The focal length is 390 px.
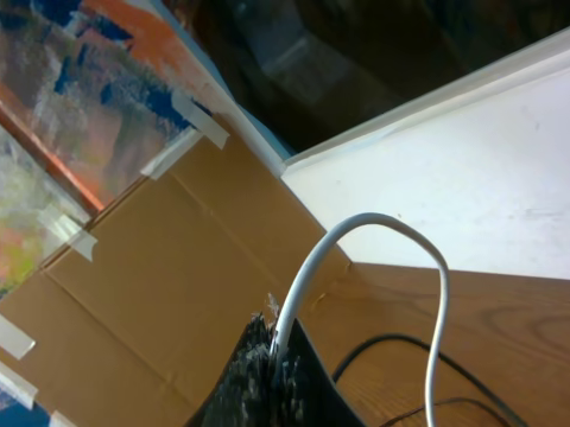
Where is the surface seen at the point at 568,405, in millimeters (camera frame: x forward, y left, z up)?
(510, -363, -246)

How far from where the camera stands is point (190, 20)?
1053mm

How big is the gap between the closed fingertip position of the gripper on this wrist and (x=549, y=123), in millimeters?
537

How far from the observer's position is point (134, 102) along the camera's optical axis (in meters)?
0.990

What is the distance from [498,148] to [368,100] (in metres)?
0.602

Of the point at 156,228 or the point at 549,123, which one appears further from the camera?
the point at 156,228

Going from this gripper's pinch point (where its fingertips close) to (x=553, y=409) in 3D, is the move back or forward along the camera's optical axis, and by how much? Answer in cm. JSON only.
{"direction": "forward", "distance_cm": 42.2}

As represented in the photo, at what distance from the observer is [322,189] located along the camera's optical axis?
1023 millimetres

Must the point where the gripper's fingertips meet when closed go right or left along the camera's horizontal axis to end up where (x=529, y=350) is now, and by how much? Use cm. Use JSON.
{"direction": "right", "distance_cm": 37.6}

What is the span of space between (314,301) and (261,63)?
0.702 m

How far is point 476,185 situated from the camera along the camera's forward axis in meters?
0.645

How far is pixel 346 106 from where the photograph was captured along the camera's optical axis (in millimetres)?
1104

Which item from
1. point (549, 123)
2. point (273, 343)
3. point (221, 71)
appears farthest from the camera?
point (221, 71)

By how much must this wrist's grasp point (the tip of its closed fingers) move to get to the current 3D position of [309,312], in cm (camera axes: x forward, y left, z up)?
(104.6, -7.6, -25.7)

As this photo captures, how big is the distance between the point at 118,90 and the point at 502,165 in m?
0.887

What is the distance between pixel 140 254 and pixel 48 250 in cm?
21.1

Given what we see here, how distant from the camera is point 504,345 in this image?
636 mm

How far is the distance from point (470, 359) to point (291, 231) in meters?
0.592

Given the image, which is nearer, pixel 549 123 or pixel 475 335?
pixel 549 123

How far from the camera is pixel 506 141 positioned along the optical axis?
0.550m

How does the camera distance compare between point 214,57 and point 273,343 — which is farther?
point 214,57

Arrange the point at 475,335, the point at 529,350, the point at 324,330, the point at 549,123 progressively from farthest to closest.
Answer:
the point at 324,330, the point at 475,335, the point at 529,350, the point at 549,123

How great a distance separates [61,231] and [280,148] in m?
0.620

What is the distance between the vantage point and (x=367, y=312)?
0.957m

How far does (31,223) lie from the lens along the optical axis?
0.872 meters

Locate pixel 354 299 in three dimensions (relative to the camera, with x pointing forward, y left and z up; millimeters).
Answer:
(1037, -184, -229)

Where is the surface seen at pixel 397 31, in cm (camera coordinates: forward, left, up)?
(125.7, -36.3, 59.1)
